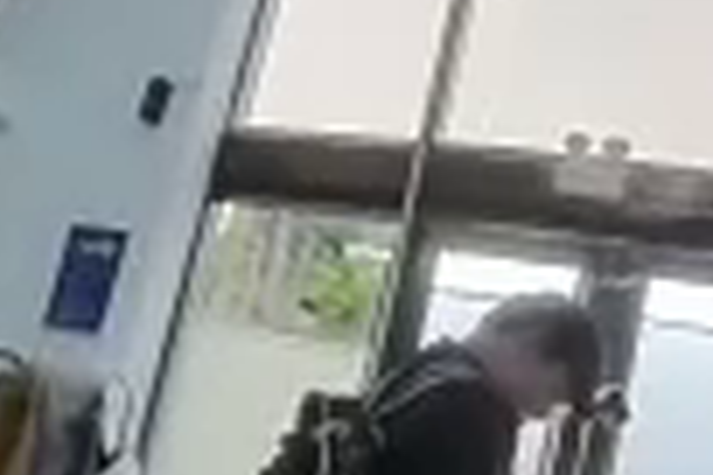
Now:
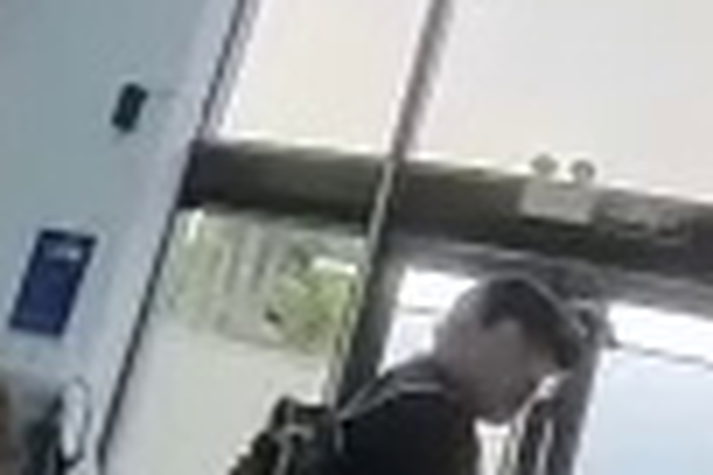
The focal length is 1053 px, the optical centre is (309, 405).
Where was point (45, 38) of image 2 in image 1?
[68, 34]
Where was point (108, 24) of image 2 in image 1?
[131, 18]
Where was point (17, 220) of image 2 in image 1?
[48, 217]
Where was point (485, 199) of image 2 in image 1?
[518, 178]
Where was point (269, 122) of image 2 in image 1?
[296, 109]
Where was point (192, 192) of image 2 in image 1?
[222, 183]
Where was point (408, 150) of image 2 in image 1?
[438, 132]
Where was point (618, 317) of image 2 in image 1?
[656, 293]
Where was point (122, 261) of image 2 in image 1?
[154, 255]
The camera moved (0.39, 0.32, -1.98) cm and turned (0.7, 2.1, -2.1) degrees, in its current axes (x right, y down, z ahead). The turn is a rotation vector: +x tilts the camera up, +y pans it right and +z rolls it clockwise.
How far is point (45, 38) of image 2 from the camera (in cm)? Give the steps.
Same point in image 1: (68, 34)
Lens distortion: too large to triangulate
Estimated depth ≈ 465.1 cm
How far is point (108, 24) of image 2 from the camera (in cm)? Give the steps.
Same point in image 1: (131, 18)
Lens distortion: too large to triangulate
Estimated depth ≈ 457.3 cm
